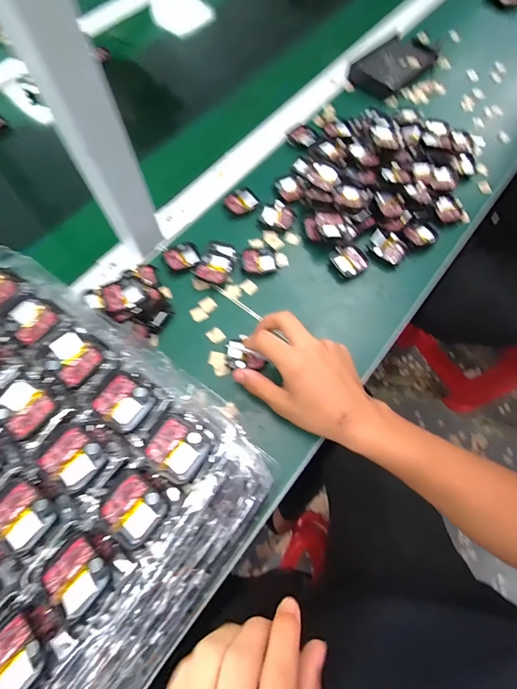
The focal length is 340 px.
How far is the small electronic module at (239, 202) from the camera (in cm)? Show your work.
Endpoints: (228, 212), (252, 192)
Physical size ≈ 4.1 cm
Apparent size = √((252 - 228)² + (212 - 192)²) = 31 px
Depth = focal length × physical size / apparent size = 340 × 4.1 / 31 = 45.0 cm
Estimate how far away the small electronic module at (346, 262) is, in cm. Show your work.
Endpoints: (336, 247), (361, 274)
Physical size ≈ 4.6 cm
Apparent size = √((361 - 336)² + (274 - 247)²) = 37 px
Depth = focal length × physical size / apparent size = 340 × 4.6 / 37 = 42.3 cm
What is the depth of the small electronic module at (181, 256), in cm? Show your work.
Endpoints: (166, 265), (198, 251)
Physical size ≈ 4.4 cm
Apparent size = √((198 - 166)² + (265 - 251)²) = 35 px
Depth = focal length × physical size / apparent size = 340 × 4.4 / 35 = 42.7 cm
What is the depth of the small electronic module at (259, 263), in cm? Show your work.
Endpoints: (241, 261), (276, 261)
Physical size ≈ 4.4 cm
Apparent size = 276 - 241 = 35 px
Depth = focal length × physical size / apparent size = 340 × 4.4 / 35 = 42.7 cm
